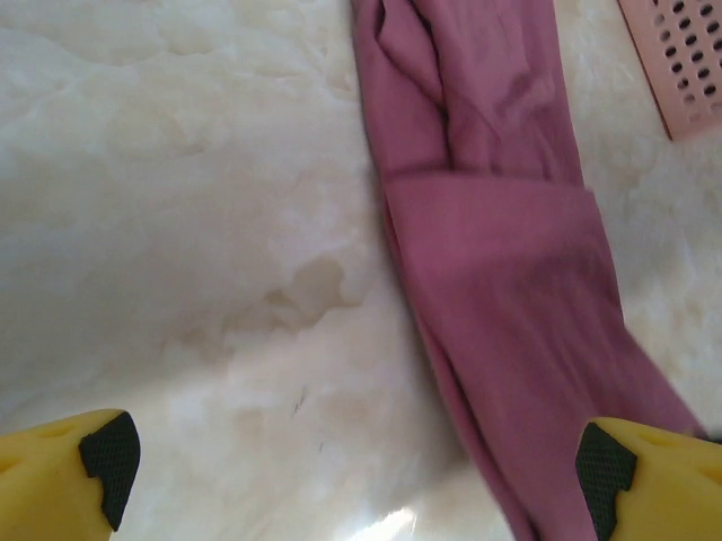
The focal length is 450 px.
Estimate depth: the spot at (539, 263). Maybe 9.7 in.
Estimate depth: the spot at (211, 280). Maybe 6.8 in.
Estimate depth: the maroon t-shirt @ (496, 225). Maybe 9.1 in.
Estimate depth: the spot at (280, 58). Maybe 8.2 in.
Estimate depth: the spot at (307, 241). Maybe 7.8 in.
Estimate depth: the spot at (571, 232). Maybe 10.3 in.
